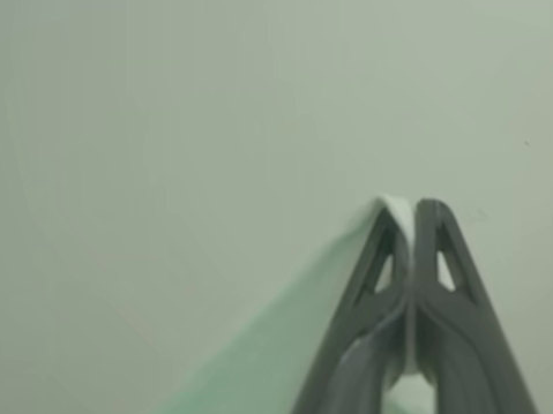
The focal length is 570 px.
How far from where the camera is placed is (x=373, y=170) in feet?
1.749

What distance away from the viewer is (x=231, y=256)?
1.695 ft

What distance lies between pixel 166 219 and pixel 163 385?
0.147 metres

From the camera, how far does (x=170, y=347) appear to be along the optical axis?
20.17 inches

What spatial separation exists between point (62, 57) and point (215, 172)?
14.1cm

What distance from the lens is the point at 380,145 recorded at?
524 mm

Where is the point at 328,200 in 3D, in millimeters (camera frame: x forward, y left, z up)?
(532, -49, 6)

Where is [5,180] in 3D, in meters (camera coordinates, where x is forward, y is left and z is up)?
(0.449, 0.193, 0.019)

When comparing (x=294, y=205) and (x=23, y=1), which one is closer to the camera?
(x=23, y=1)

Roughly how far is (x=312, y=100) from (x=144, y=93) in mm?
134

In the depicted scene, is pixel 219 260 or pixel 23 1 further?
pixel 219 260

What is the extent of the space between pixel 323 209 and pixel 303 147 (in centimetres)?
6.4

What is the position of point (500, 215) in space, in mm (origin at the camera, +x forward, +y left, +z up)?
(553, -232, -9)

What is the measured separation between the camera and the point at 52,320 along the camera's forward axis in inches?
18.94

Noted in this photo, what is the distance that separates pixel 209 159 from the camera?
0.494m

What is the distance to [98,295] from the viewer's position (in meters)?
0.488

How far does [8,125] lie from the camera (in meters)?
0.440

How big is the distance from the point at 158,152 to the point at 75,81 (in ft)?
0.260

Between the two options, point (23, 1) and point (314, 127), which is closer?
point (23, 1)

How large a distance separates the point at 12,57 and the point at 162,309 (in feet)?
0.737

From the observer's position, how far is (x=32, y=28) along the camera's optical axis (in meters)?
0.420
